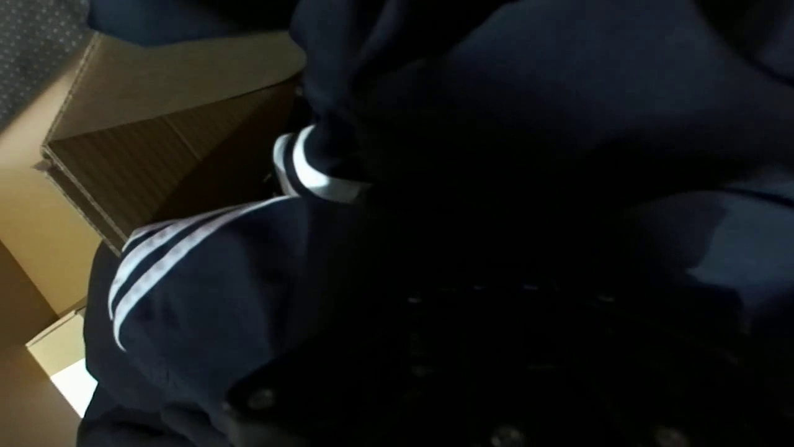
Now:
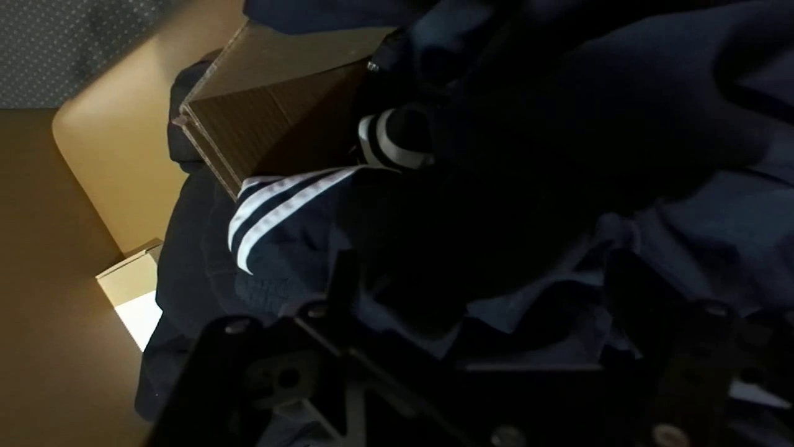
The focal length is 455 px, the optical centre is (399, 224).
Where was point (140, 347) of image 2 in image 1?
[83, 419]
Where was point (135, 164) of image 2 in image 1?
[59, 215]
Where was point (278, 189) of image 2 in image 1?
[157, 242]
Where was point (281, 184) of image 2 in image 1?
[163, 234]
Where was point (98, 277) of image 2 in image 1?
[28, 344]
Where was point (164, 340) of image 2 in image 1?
[100, 413]
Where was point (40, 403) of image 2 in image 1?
out of view
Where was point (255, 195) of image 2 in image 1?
[134, 252]
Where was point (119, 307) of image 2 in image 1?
[54, 376]
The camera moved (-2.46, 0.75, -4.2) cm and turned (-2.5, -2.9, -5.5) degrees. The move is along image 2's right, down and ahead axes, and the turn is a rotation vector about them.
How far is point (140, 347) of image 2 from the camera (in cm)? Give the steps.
Same point in image 1: (83, 419)
Lens distortion: small
Without the rotation = (83, 419) rotated by (2.5, 2.9, 5.5) degrees = (105, 362)
Shift in x = 105 - 140 = -35 px
Pixels from centre = 105 - 399 = -294 px
Depth = (focal length * move right - pixels from centre * move ahead) / shift = (455 * (-2.46) - (-294) * (-4.2)) / (-35) = (-1119.3 - 1234.8) / (-35) = -2354.1 / (-35) = 67.3 cm
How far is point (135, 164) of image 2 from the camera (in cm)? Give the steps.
Same point in image 1: (59, 215)
Lens distortion: small
Without the rotation = (59, 215) rotated by (2.5, 2.9, 5.5) degrees = (96, 165)
Shift in x = 96 - 135 = -39 px
Pixels from centre = 96 - 399 = -303 px
Depth = (focal length * move right - pixels from centre * move ahead) / shift = (455 * (-2.46) - (-303) * (-4.2)) / (-39) = (-1119.3 - 1272.6) / (-39) = -2391.9 / (-39) = 61.3 cm
